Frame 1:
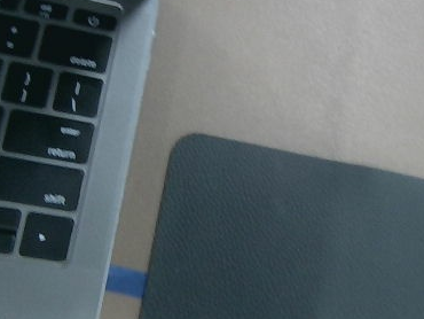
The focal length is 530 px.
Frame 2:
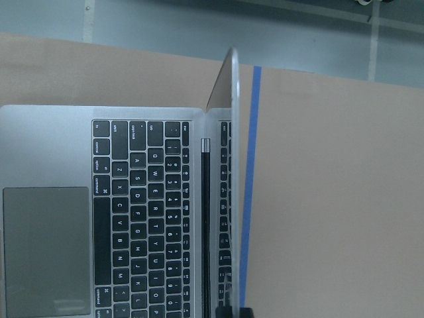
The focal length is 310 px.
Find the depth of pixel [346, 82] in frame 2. Around 398 millimetres.
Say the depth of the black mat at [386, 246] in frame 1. Around 222 millimetres.
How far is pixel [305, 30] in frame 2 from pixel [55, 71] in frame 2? Around 1209 millimetres.
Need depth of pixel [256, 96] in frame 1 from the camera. Around 232 millimetres.
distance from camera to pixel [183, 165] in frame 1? Around 223 millimetres.
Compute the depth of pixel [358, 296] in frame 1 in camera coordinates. Around 217 millimetres.
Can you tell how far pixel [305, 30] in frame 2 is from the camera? Around 1298 millimetres.
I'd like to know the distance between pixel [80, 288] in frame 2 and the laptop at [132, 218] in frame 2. Around 88 millimetres.
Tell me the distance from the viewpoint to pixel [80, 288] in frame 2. Around 322 millimetres.
